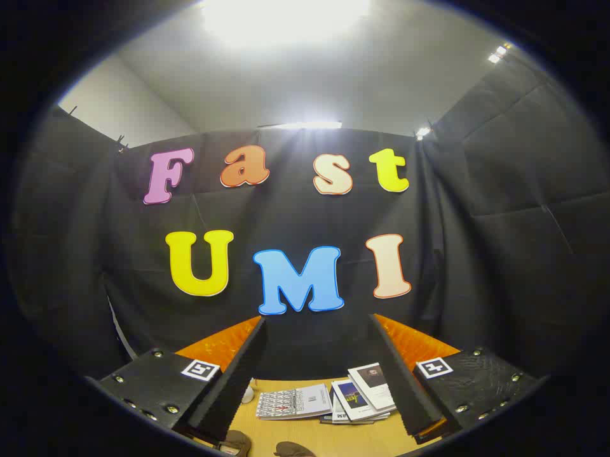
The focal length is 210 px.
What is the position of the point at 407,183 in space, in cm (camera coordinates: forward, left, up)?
(89.5, -48.8, 25.6)

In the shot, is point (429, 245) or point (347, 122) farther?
point (347, 122)

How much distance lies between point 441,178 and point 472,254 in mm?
418

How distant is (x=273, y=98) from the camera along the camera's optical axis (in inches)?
80.77

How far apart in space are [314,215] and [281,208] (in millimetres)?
141

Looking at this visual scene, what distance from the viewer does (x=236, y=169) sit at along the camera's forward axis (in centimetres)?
88.7

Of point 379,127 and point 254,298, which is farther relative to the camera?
point 379,127

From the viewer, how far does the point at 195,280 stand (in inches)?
30.35

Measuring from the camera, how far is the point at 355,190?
2.875ft

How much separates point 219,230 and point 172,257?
0.272 m

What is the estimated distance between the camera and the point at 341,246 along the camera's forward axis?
0.815 m

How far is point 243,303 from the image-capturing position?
2.494ft

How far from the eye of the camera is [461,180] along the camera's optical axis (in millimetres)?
631

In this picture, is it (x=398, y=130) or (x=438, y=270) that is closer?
(x=438, y=270)

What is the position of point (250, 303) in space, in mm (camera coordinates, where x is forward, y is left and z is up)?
(761, 223, -337)

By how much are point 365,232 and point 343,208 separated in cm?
14.6

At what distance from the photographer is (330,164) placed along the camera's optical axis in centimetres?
90.3
